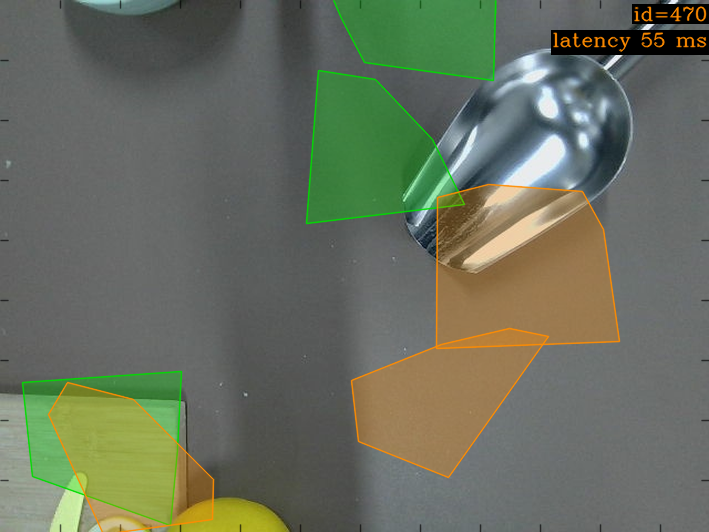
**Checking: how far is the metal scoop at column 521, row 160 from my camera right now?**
About 321 mm.

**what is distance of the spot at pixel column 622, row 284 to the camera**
Around 341 mm.

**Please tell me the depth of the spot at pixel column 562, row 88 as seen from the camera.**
309 mm from the camera.

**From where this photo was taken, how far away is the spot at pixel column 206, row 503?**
Maybe 349 mm.

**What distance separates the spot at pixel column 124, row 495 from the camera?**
Depth: 363 mm.

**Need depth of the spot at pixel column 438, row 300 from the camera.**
I'd estimate 353 mm.

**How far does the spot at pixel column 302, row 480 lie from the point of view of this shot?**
Somewhere near 365 mm.

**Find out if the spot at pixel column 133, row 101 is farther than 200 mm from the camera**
yes

